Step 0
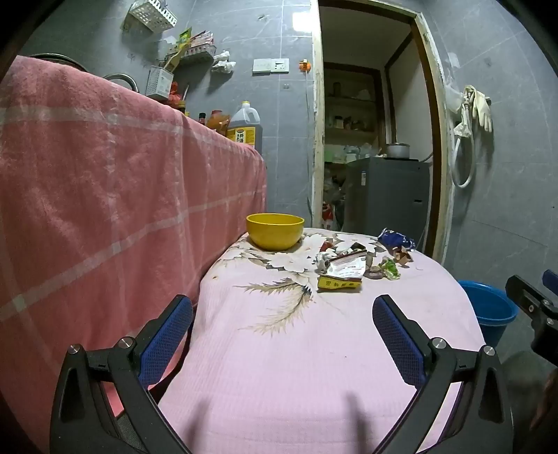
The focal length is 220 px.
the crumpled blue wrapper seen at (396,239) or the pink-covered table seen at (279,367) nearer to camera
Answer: The closer one is the pink-covered table.
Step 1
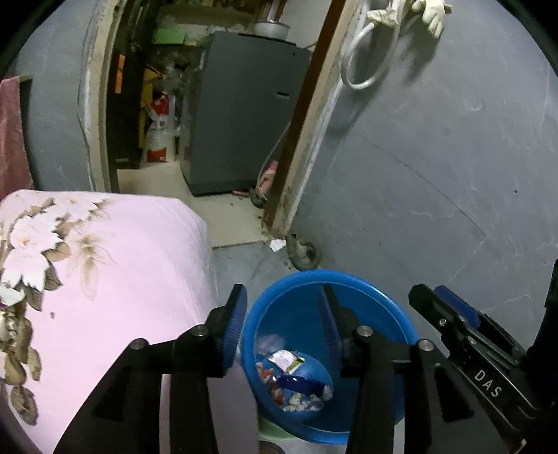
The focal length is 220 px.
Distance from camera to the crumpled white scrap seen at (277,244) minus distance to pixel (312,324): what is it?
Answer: The crumpled white scrap seen at (277,244) is farther by 0.541 meters.
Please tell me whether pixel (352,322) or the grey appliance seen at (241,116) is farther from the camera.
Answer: The grey appliance seen at (241,116) sits farther back.
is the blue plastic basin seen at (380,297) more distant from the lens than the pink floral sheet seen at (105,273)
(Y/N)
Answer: Y.
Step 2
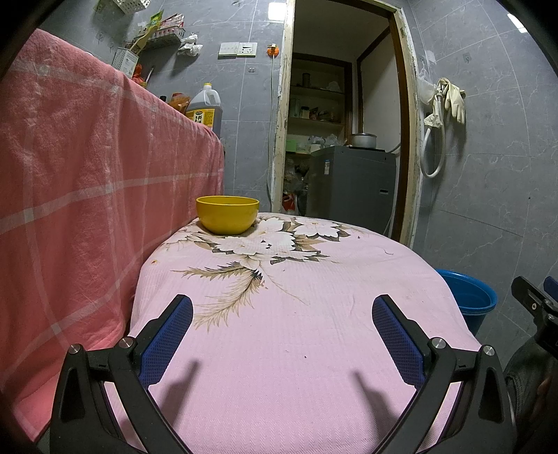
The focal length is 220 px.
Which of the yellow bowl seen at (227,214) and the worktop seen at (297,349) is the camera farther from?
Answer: Farther: the yellow bowl
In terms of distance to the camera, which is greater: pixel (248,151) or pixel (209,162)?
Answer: Pixel (248,151), it's more distant.
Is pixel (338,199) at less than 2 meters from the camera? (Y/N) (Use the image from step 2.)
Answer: Y.
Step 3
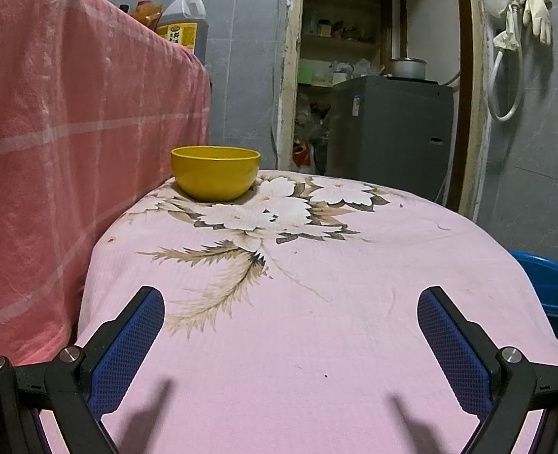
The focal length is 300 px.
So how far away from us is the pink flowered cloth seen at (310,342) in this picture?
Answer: 0.167 meters, roughly.
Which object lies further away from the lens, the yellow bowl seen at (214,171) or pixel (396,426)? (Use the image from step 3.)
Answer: The yellow bowl seen at (214,171) is further away.
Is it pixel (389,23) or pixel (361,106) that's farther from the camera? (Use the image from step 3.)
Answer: I'd go with pixel (389,23).
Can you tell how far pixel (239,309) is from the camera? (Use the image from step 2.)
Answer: Looks like 0.187 meters.
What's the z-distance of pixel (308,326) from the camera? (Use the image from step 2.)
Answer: It's 0.171 meters away.
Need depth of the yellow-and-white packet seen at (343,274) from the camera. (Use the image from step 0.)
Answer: About 0.282 meters.
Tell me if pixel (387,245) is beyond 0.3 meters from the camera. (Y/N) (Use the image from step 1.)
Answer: Y.
